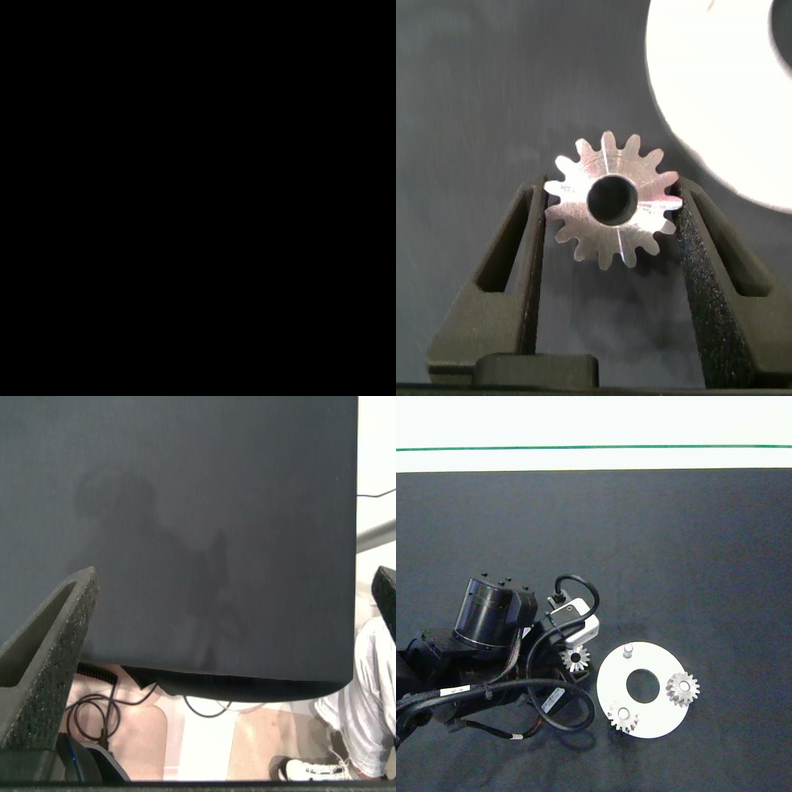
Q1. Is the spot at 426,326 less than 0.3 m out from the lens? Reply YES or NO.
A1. YES

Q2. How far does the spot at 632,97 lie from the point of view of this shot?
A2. The distance from the camera to the spot at 632,97 comes out to 0.143 m.

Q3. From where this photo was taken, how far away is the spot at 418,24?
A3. The distance between the lens and the spot at 418,24 is 0.141 m.

